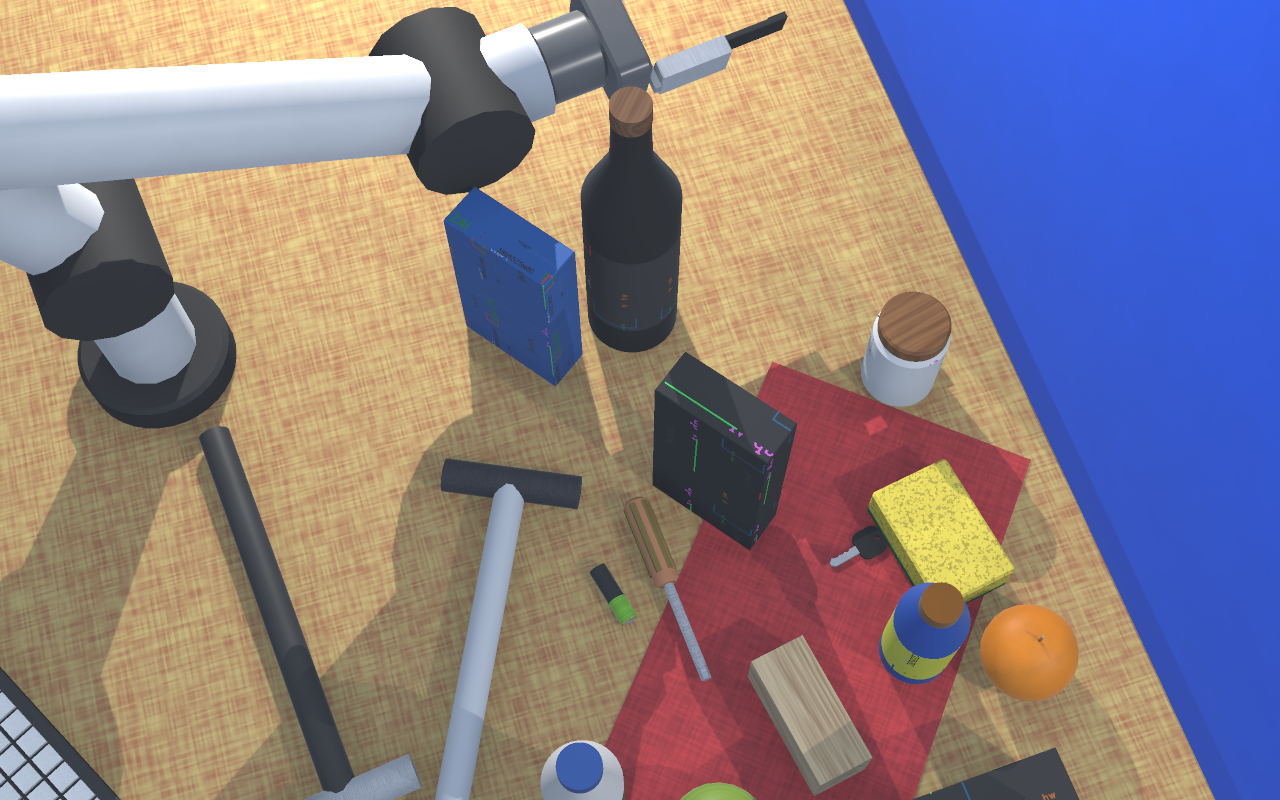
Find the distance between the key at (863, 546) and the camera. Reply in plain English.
Looks like 1.216 m.

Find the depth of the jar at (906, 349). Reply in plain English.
Around 1.183 m.

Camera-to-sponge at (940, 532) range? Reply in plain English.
Approximately 1.189 m.

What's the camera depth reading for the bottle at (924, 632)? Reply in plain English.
Roughly 1.086 m.

